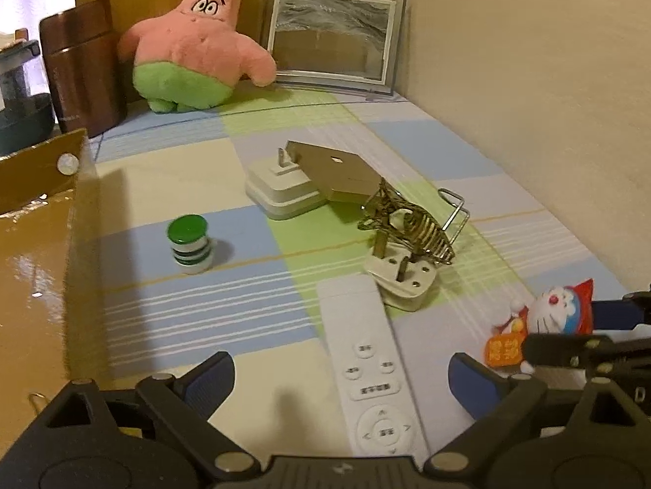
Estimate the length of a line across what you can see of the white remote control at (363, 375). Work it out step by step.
Real span ≈ 3.9 cm
Opposite edges: (337, 384), (401, 364)
Apparent span = √((401 - 337)² + (384 - 364)²) = 67 px
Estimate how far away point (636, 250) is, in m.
0.271
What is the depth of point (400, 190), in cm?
35.2
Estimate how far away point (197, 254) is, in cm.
24.5
